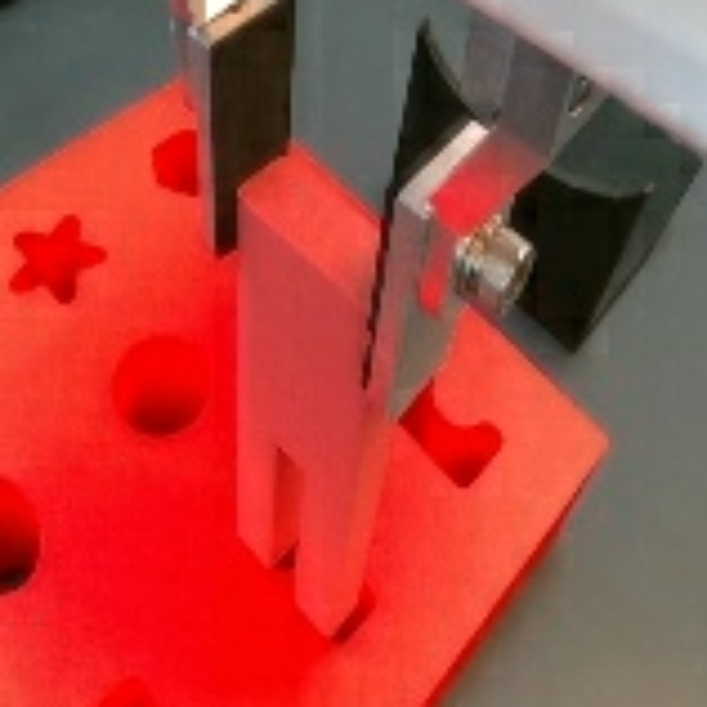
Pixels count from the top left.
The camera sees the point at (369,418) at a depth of 15.5cm.
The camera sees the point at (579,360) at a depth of 35.4cm.
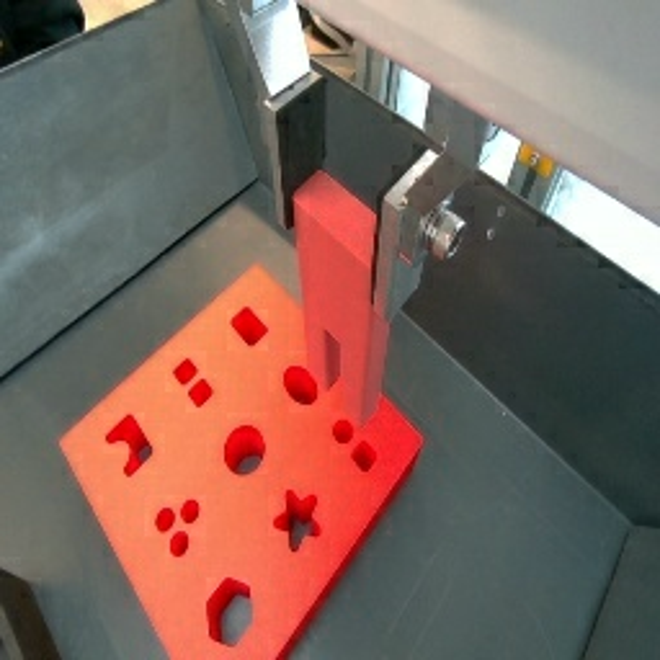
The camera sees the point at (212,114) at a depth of 55.3cm.
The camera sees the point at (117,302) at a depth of 48.1cm.
